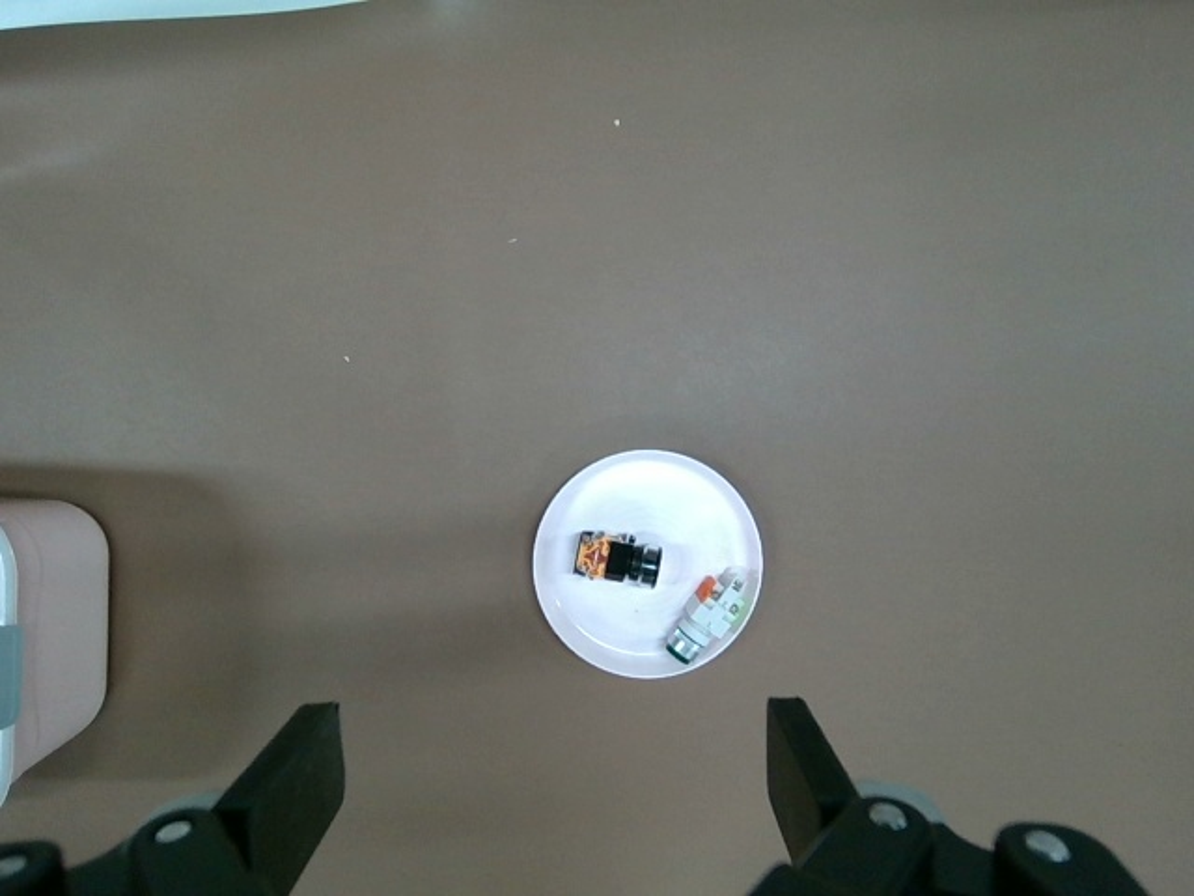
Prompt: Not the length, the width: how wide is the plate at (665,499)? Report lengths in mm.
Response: Close to 184 mm.

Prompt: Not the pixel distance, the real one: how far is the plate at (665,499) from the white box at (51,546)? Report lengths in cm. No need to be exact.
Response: Just about 45 cm.

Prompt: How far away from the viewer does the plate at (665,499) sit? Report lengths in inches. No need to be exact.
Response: 23 in from the camera.

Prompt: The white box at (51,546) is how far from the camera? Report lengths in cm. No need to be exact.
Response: Depth: 51 cm.

